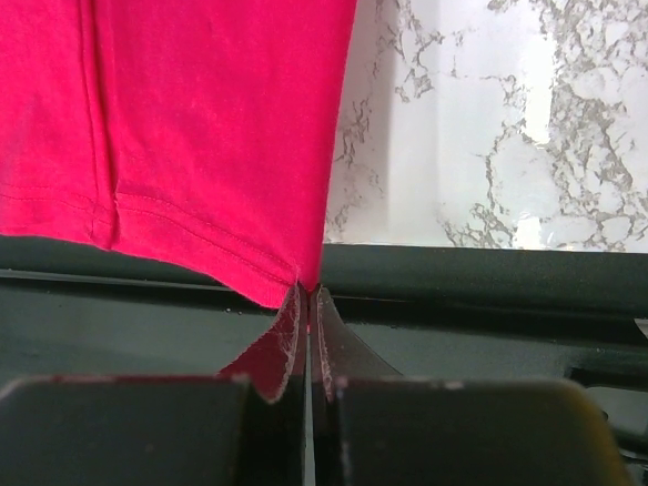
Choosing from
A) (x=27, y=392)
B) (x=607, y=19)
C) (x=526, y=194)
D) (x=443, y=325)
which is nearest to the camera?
(x=27, y=392)

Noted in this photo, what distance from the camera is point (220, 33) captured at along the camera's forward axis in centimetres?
15.5

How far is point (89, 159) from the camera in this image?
194 mm

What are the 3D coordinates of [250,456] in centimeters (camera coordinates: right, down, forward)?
(-0.7, 2.1, 4.3)

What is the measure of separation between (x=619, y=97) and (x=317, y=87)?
94 millimetres

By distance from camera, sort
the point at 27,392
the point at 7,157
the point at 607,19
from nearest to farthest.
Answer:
the point at 27,392
the point at 607,19
the point at 7,157

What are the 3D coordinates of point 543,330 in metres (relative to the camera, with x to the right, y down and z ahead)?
(0.086, 0.034, 0.172)

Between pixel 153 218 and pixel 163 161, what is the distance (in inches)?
1.04

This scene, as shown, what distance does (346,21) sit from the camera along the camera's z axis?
139 millimetres

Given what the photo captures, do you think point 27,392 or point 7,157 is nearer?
point 27,392

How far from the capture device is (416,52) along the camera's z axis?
14.3 centimetres

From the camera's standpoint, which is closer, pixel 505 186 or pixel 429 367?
pixel 505 186

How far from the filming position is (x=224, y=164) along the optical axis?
168 millimetres

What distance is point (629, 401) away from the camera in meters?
0.163

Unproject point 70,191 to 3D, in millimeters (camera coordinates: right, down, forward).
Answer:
(-122, -25, 205)

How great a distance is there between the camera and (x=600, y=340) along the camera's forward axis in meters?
0.166

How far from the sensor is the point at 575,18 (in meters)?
0.127

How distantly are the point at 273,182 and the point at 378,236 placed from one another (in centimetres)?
4.8

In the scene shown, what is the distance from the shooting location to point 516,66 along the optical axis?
0.136 metres

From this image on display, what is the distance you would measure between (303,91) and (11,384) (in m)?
0.306

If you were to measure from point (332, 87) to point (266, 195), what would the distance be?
4.5 centimetres

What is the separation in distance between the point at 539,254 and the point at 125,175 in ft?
0.572

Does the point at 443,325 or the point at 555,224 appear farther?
the point at 443,325
